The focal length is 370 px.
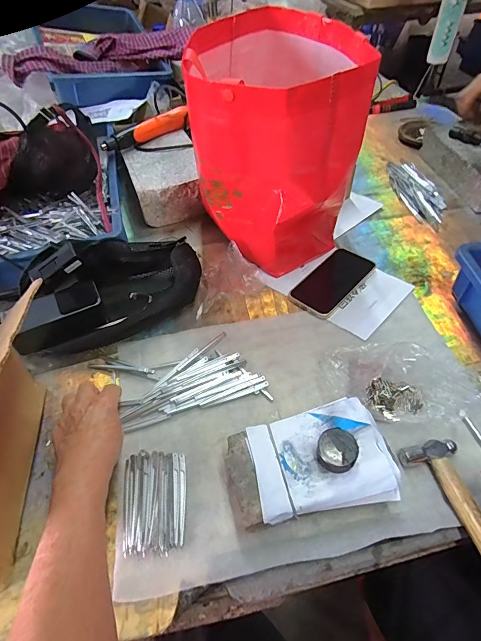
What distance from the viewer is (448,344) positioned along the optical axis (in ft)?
1.636

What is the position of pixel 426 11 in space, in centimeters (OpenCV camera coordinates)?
(61.9, -103.1, 121.2)

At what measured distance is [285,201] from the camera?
19.73 inches

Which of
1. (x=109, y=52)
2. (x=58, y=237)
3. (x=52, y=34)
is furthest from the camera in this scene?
(x=52, y=34)

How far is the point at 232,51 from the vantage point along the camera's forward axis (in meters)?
0.514

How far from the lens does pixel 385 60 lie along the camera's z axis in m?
1.731

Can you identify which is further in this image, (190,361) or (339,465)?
(190,361)

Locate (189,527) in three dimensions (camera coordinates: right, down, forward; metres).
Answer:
(-0.052, 0.211, 0.377)

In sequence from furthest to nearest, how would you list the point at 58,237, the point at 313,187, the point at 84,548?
the point at 58,237
the point at 313,187
the point at 84,548

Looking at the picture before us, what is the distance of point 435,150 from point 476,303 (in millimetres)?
428

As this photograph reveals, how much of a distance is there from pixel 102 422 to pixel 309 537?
236 mm

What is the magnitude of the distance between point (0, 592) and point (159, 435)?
0.199m

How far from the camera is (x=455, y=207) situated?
68.6cm

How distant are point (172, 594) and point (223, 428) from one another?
0.165m

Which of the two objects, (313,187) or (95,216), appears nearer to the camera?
(313,187)

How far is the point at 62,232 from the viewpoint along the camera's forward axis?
1.896 feet

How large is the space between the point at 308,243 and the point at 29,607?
53.1 centimetres

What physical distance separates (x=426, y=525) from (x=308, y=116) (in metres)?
0.438

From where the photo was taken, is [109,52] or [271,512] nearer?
[271,512]

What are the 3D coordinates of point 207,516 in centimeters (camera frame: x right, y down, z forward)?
(-3.4, 20.4, 38.5)

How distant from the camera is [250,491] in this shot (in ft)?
1.176

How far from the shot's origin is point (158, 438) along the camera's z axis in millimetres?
438

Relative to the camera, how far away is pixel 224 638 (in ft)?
1.232
